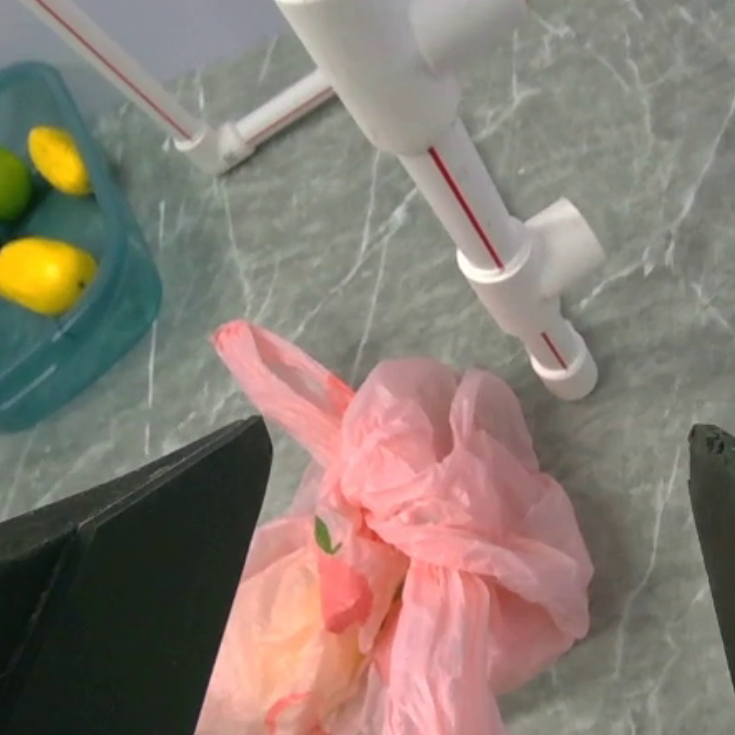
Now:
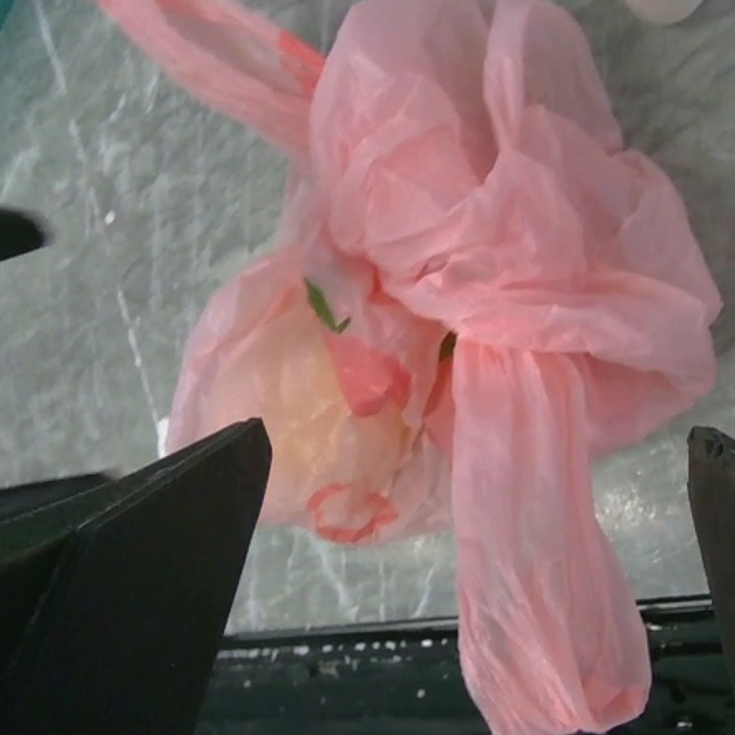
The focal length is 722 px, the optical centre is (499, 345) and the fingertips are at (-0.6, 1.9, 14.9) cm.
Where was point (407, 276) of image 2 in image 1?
[385, 514]
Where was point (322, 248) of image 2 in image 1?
[333, 497]
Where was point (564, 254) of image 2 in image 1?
[487, 515]
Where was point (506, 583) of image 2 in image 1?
[419, 687]
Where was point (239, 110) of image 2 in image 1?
[291, 417]
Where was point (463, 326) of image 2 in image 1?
[416, 546]
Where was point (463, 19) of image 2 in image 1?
[444, 381]
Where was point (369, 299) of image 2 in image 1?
[356, 533]
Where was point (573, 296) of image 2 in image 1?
[490, 542]
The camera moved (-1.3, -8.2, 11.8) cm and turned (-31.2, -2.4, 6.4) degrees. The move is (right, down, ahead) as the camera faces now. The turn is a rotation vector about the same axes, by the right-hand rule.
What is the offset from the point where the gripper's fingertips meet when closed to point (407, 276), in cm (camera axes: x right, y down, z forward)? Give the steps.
Same point in image 1: (385, 514)
Lens distortion: small
Without the rotation = (385, 514) rotated by (31.2, 2.4, -6.4) degrees = (412, 122)
Parallax in y = 122 − 276 = -154 px
Pixels from centre = 122 − 345 = -223 px
Depth = (focal length × move down − pixels from centre × move ahead) ÷ parallax = (722 × (-8.2) − (-223) × 11.8) ÷ (-154) = (-5920.4 − (-2631.4)) ÷ (-154) = -3289 ÷ (-154) = 21.4 cm
Right of the camera = (x − centre x) × depth ÷ focal length = (407 − 499) × 21.4 ÷ 722 = -2.7 cm
Down from the camera = (y − centre y) × depth ÷ focal length = (276 − 345) × 21.4 ÷ 722 = -2.0 cm
From the fingertips = (right, down, depth) − fingertips = (-2.7, -2.0, 21.4) − (-0.6, 1.9, 14.9) = (-2.1, -3.9, 6.5) cm
Between the fingers? no
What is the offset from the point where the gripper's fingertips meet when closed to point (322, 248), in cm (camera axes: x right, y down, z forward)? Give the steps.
Same point in image 1: (333, 497)
Lens distortion: small
Without the rotation = (333, 497) rotated by (31.2, 2.4, -6.4) degrees = (356, 110)
Parallax in y = 110 − 248 = -138 px
Pixels from centre = 110 − 345 = -235 px
Depth = (focal length × move down − pixels from centre × move ahead) ÷ parallax = (722 × (-8.2) − (-235) × 11.8) ÷ (-138) = (-5920.4 − (-2773)) ÷ (-138) = -3147.4 ÷ (-138) = 22.8 cm
Right of the camera = (x − centre x) × depth ÷ focal length = (322 − 499) × 22.8 ÷ 722 = -5.6 cm
Down from the camera = (y − centre y) × depth ÷ focal length = (248 − 345) × 22.8 ÷ 722 = -3.1 cm
From the fingertips = (right, down, depth) − fingertips = (-5.6, -3.1, 22.8) − (-0.6, 1.9, 14.9) = (-5.0, -5.0, 7.9) cm
Between the fingers? no
